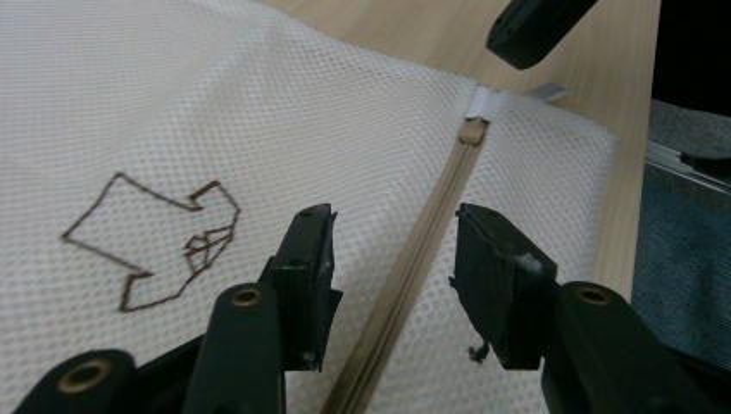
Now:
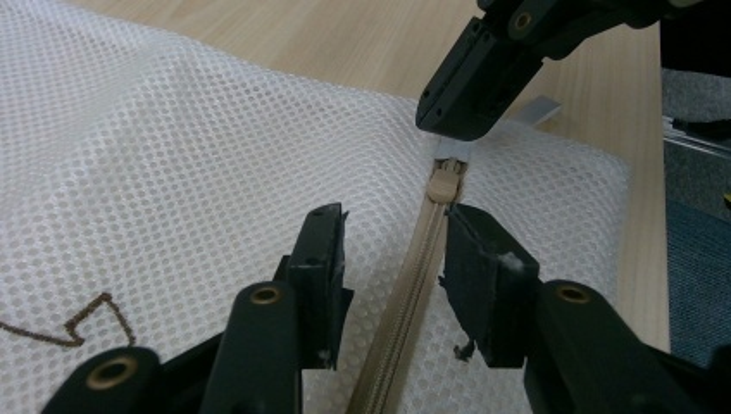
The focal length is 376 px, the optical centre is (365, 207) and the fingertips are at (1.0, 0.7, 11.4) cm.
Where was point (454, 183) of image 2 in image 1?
[479, 131]
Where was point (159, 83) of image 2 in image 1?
[256, 41]
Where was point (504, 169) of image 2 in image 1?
[518, 128]
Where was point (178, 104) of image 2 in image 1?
[268, 58]
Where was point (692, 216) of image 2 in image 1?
[667, 186]
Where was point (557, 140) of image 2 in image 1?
[562, 111]
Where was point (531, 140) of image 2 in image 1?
[541, 109]
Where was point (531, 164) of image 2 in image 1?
[539, 126]
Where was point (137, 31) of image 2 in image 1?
[237, 2]
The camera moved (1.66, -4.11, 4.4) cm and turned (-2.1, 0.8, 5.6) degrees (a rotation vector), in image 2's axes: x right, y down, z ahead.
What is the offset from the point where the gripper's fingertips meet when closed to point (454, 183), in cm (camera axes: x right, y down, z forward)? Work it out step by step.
Match in image 1: (479, 131)
Lens distortion: small
With the camera's turn undone = (479, 131) rotated by (2.1, -0.8, -5.6) degrees = (466, 106)
Parallax in y = 106 - 183 = -77 px
Pixels from centre = 106 - 207 = -101 px
Depth = (focal length * move down - pixels from centre * move ahead) / parallax = (376 * (-4.11) - (-101) * 4.4) / (-77) = (-1545.36 - (-444.4)) / (-77) = -1100.96 / (-77) = 14.3 cm
Right of the camera = (x - centre x) * depth / focal length = (454 - 365) * 14.3 / 376 = 3.4 cm
Down from the camera = (y - centre y) * depth / focal length = (183 - 207) * 14.3 / 376 = -0.9 cm
From the fingertips = (right, down, depth) - fingertips = (3.4, -0.9, 14.3) - (1.0, 0.7, 11.4) = (2.4, -1.6, 2.9) cm
Is that point where the fingertips would close? no
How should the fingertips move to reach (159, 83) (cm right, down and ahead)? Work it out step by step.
Match in image 1: (256, 41)
Lens distortion: small
With the camera's turn undone = (256, 41) rotated by (2.1, -0.8, -5.6) degrees = (232, 36)
Parallax in x = 232 - 159 = 73 px
Pixels from centre = 232 - 365 = -133 px
Depth = (focal length * move right - pixels from centre * move ahead) / parallax = (376 * 1.66 - (-133) * 4.4) / 73 = (624.16 - (-585.2)) / 73 = 1209.36 / 73 = 16.6 cm
Right of the camera = (x - centre x) * depth / focal length = (159 - 365) * 16.6 / 376 = -9.1 cm
Down from the camera = (y - centre y) * depth / focal length = (83 - 207) * 16.6 / 376 = -5.5 cm
From the fingertips = (right, down, depth) - fingertips = (-9.1, -5.5, 16.6) - (1.0, 0.7, 11.4) = (-10.1, -6.2, 5.2) cm
Is that point where the fingertips would close? no
